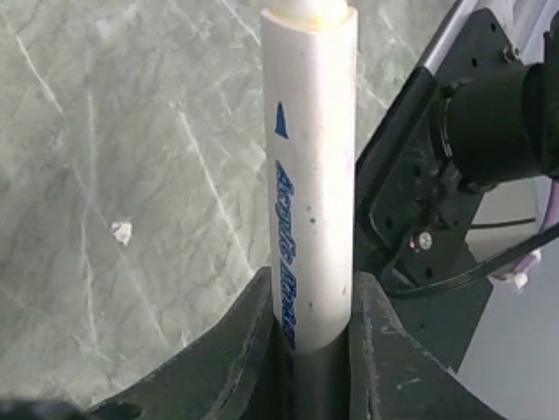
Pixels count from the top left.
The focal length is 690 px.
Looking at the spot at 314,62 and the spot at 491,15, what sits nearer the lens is the spot at 314,62.
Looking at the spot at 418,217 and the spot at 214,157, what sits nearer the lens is the spot at 214,157.
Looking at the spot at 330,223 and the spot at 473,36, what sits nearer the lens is the spot at 330,223.
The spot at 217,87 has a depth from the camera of three hundred twelve millimetres.
